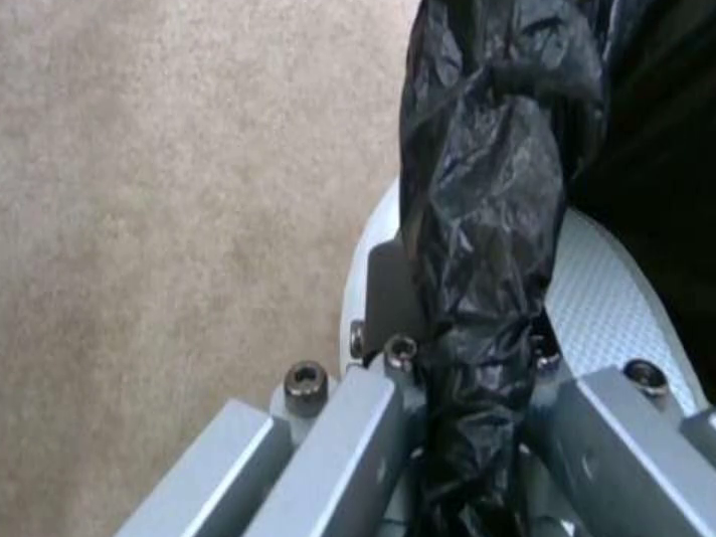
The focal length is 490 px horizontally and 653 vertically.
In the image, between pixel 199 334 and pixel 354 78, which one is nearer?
pixel 199 334

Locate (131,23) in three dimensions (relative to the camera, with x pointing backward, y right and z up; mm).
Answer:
(-537, -245, 199)

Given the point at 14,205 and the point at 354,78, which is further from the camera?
the point at 354,78

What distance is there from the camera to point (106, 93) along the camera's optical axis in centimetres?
51.1

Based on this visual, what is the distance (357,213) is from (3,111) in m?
0.348

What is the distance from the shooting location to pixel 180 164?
508mm

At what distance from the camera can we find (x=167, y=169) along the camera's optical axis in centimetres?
50.4

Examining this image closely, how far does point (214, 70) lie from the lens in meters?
0.543

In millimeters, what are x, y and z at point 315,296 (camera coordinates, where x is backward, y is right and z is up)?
(-503, -42, -20)

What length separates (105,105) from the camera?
507mm

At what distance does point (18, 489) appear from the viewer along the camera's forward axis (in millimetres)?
412

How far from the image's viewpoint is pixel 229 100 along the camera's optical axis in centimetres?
53.8

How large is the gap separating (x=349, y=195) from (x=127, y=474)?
0.937 feet

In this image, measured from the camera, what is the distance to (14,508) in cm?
40.9

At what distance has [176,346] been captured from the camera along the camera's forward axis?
46.3 centimetres

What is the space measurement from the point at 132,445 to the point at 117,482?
2.3cm

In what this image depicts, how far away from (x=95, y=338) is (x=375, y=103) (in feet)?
1.124

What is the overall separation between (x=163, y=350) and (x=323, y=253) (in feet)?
0.541

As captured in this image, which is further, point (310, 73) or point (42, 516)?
point (310, 73)

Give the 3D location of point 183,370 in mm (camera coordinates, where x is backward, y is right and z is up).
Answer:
(-460, -157, -69)

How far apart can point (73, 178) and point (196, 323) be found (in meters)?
0.158
